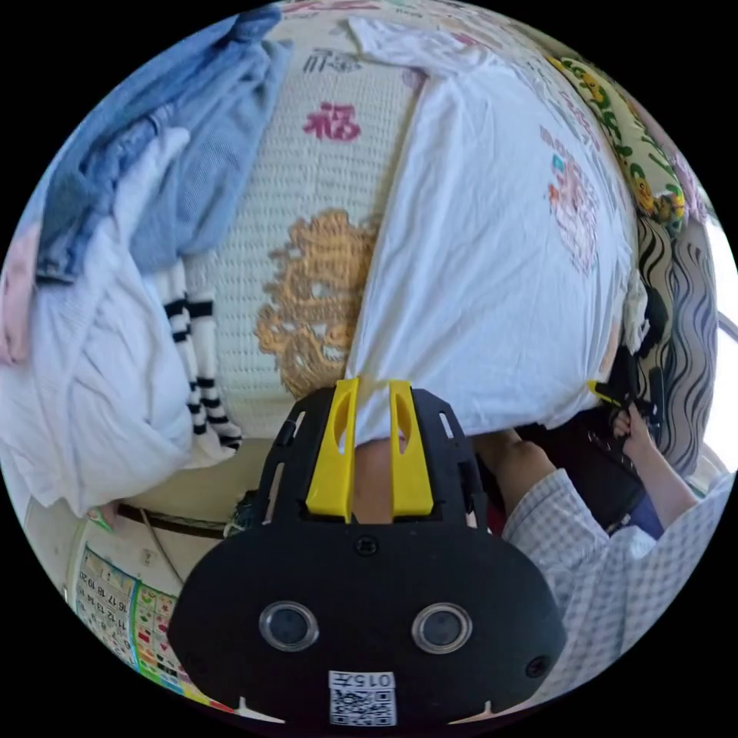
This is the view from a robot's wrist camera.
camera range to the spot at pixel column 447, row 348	26 centimeters
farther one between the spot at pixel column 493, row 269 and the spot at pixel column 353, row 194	the spot at pixel column 493, row 269
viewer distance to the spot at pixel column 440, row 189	18 centimeters
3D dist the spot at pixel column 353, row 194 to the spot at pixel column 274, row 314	15 centimeters
